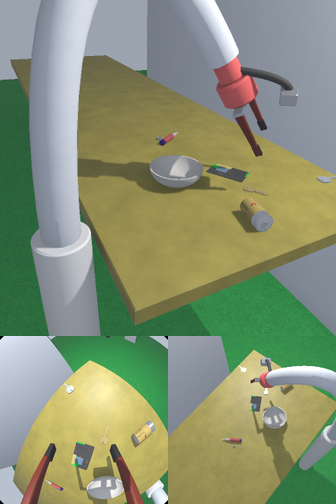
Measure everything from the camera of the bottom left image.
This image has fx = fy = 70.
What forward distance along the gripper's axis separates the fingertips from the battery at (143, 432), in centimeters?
3.3
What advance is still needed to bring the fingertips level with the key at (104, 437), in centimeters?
7.4
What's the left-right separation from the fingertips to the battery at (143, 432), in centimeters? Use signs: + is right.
+14.2
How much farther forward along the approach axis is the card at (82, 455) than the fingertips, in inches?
2.5
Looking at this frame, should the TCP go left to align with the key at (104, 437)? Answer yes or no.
no
